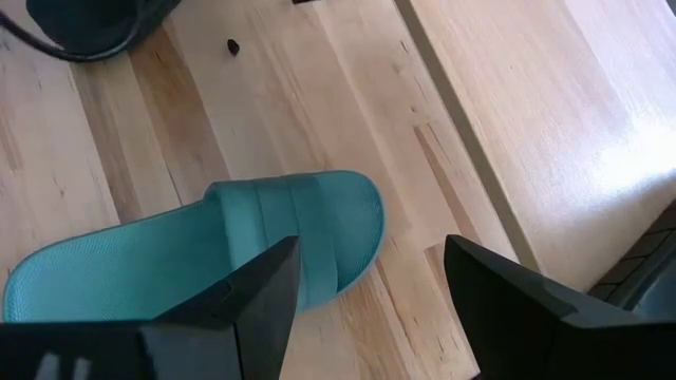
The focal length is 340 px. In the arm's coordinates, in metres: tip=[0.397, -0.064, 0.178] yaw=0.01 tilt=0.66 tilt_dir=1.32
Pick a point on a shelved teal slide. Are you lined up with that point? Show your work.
Shelved teal slide: at (118, 273)
Going straight down, the gripper lands at: (319, 270)
Offset right in the image ≈ -0.136 m
Offset up in the image ≈ -0.004 m
Image right, in the arm's axes = (cos(yaw), sin(yaw)) = (cos(0.01), sin(0.01)) = (1.000, 0.010)
Image up, in the arm's axes = (-sin(yaw), cos(yaw)) = (-0.010, 1.000)
Move = offset right × image right + offset up × image up = -0.136 × (1.000, 0.010) + (-0.004) × (-0.010, 1.000) = (-0.136, -0.005) m
Goal = tip + move = (0.397, -0.064) + (-0.136, -0.005) = (0.261, -0.069) m
Length of the move = √((-0.136)² + (-0.005)²) = 0.136 m
Lined up (within 0.02 m)? 0.136 ≥ 0.02, so no
